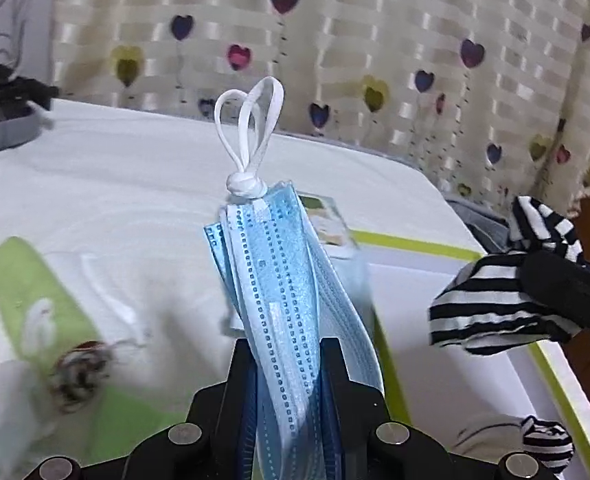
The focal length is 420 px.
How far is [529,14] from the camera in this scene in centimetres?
72.2

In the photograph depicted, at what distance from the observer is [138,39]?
618 millimetres

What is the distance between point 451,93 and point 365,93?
211 millimetres

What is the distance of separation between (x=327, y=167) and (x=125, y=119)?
0.285 m

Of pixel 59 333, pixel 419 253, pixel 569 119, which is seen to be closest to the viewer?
pixel 59 333

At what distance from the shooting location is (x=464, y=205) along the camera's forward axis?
32.23 inches

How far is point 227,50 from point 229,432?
727mm

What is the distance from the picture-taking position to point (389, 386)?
25.1 centimetres

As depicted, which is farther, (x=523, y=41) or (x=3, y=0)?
(x=523, y=41)

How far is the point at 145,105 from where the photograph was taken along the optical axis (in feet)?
2.259

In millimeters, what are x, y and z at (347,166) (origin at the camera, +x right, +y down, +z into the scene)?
(74, -103, 590)

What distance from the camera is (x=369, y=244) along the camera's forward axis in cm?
39.0

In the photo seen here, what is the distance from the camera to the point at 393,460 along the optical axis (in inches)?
2.75

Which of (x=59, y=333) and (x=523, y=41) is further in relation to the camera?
(x=523, y=41)

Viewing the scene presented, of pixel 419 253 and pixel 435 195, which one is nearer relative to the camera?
pixel 419 253

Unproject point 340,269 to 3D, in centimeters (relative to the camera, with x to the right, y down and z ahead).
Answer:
(3.0, 2.0, 28.2)

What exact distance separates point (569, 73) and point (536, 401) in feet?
2.864

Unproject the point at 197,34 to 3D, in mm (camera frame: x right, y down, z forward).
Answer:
(-165, -350, 649)

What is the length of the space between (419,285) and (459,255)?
0.203 feet

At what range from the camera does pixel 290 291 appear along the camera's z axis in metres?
0.110

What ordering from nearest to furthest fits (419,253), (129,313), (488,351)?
1. (488,351)
2. (129,313)
3. (419,253)

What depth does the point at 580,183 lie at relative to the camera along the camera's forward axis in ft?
2.886

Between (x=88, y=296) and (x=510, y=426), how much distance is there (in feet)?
0.919
